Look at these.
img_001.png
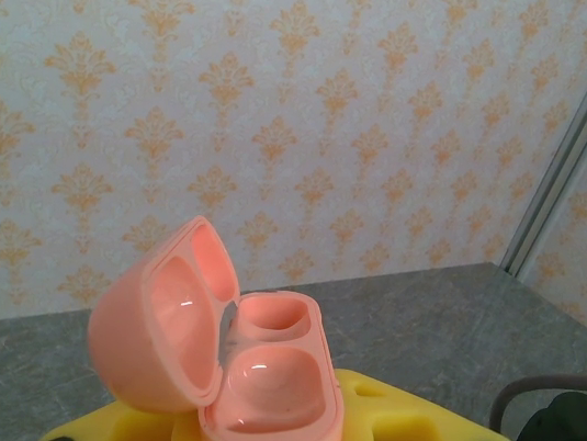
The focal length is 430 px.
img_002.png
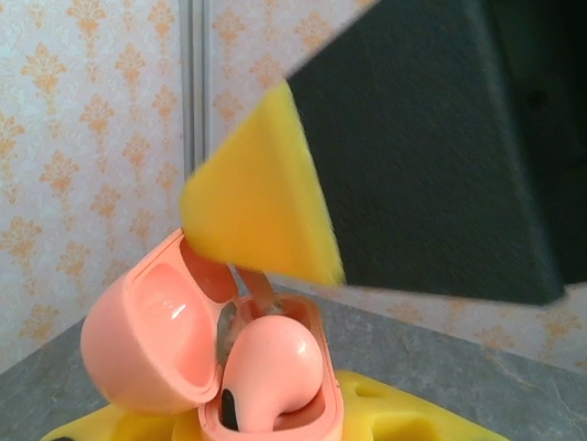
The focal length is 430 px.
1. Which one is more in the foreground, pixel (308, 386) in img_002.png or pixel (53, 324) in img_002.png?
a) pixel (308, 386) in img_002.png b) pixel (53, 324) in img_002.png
a
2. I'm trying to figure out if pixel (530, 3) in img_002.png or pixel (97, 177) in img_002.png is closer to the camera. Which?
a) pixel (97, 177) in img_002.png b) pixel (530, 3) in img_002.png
b
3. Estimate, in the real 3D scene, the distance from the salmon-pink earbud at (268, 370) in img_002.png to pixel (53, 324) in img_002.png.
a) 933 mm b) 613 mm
b
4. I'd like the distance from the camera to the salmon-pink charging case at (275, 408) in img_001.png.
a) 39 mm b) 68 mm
b
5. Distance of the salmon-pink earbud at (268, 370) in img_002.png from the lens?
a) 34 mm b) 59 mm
b
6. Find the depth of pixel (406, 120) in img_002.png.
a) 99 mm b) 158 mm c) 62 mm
c
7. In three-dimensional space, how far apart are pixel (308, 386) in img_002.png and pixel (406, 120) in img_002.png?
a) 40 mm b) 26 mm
a
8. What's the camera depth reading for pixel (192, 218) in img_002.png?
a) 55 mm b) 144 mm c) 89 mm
c
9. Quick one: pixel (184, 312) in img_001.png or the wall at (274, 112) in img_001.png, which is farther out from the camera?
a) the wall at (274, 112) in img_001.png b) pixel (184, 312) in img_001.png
a
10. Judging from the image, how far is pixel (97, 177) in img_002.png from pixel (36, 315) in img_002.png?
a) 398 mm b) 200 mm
b
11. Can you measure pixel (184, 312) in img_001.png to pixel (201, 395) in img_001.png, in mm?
14 mm
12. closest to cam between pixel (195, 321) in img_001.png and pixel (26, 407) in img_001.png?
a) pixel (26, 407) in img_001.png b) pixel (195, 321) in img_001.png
b
